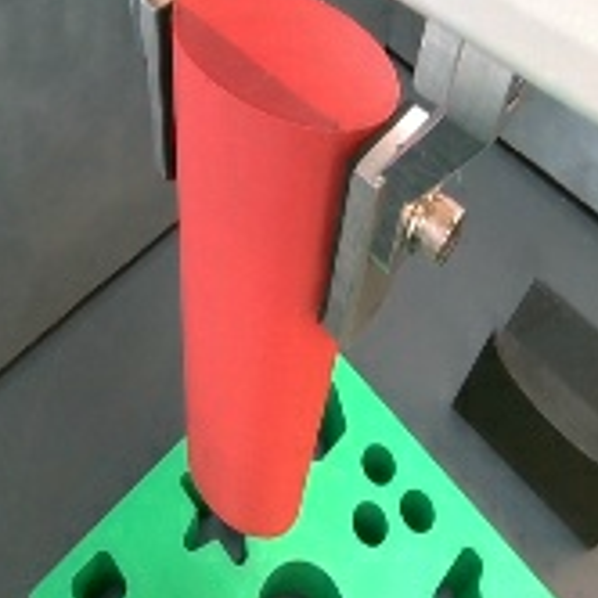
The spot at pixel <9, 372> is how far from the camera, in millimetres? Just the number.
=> 412
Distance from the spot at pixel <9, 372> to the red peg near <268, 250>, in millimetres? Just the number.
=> 353
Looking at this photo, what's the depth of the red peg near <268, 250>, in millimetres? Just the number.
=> 138
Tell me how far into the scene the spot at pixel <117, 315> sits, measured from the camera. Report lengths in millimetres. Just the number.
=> 448
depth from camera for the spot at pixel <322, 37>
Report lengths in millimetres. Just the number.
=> 140
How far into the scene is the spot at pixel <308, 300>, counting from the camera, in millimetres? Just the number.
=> 150
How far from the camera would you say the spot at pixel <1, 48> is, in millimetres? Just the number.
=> 385
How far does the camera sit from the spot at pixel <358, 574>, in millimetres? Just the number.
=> 330
